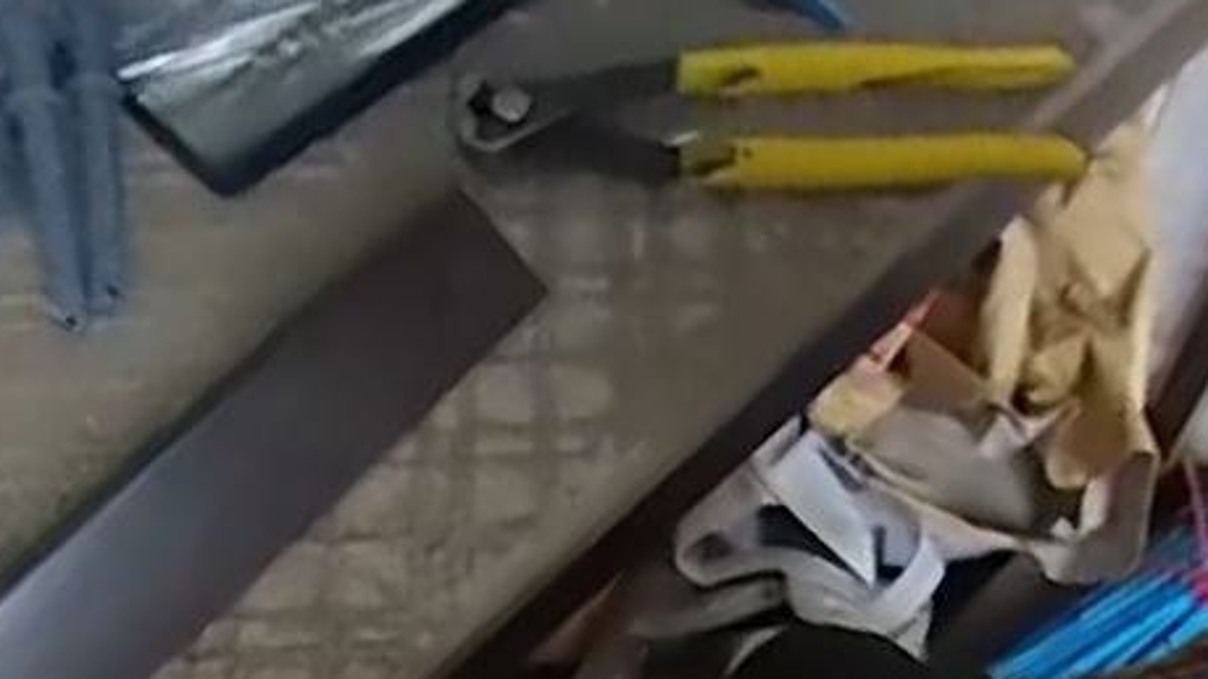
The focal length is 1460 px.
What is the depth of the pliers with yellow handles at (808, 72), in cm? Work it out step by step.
Edges: (456, 140), (1076, 143)
True span ≈ 17.1 cm
Span in the image = √((1076 - 456)² + (143 - 140)²) = 620 px
Depth = focal length × true span / span in the image = 1460 × 17.1 / 620 = 40.3 cm
